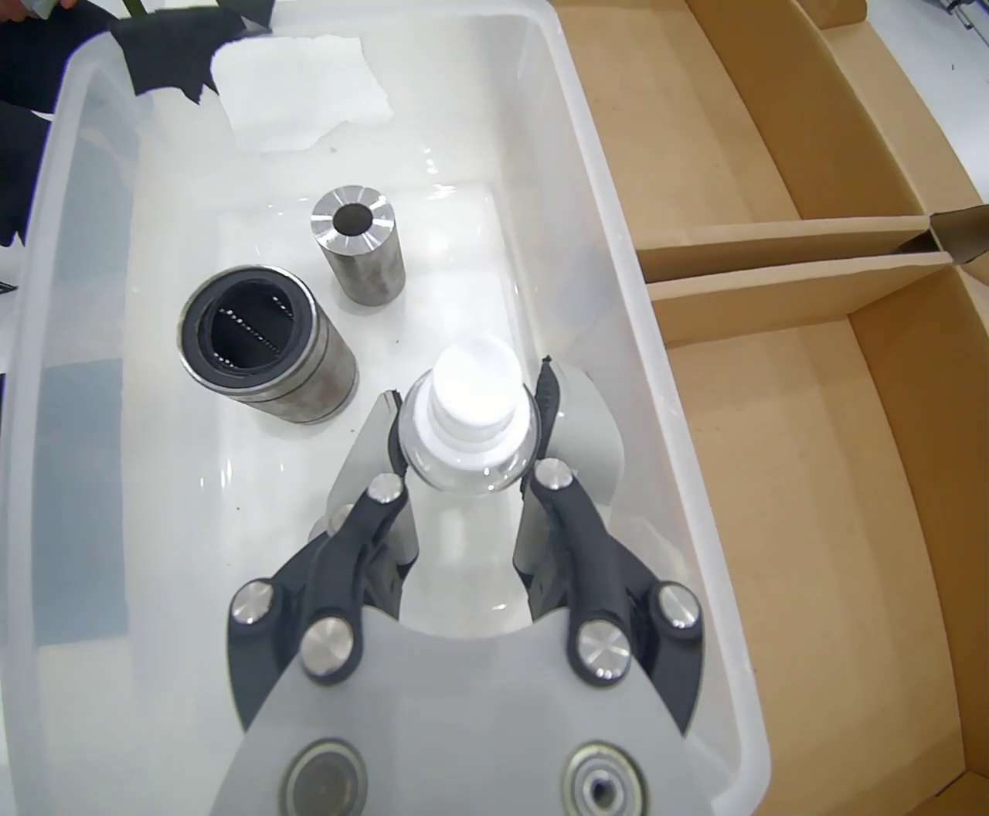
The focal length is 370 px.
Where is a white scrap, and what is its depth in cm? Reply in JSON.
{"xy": [296, 91], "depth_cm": 16.2}
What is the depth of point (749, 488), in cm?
19.8
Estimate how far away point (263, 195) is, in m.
0.214
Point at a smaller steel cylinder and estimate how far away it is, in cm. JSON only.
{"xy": [361, 243], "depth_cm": 16.5}
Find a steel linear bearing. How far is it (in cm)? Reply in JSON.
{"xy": [267, 345], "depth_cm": 17.6}
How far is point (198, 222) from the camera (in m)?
0.211
